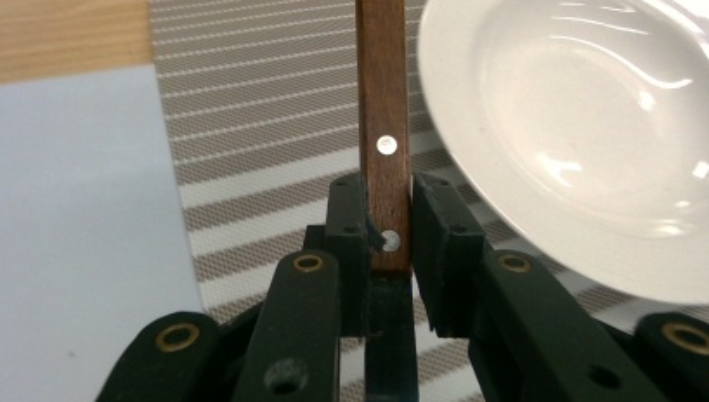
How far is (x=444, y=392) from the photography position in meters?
0.159

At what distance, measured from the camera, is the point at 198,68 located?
7.88 inches

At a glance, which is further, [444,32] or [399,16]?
[444,32]

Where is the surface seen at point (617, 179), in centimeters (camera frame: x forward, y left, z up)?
(20.3, -14.2, 1.2)

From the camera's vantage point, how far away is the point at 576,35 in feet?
0.755

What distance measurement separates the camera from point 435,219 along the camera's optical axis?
8.1 centimetres

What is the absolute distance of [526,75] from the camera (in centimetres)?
22.1

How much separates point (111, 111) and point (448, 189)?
17.3 cm

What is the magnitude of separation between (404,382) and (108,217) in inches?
5.79

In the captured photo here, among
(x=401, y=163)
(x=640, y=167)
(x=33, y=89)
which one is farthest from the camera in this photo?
(x=640, y=167)

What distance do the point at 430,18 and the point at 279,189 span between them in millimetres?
115

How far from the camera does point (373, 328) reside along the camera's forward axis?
3.49 inches

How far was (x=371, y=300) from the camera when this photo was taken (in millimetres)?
91

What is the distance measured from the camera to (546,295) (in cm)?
6.4

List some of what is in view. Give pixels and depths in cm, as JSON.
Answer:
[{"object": "handle", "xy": [383, 123], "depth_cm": 10.0}, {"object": "striped placemat", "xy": [269, 141], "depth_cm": 18.9}]

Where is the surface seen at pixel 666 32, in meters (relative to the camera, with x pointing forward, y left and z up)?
(0.227, -0.187, 0.102)

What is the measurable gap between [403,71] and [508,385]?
0.260ft

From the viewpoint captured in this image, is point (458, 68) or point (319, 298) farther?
point (458, 68)
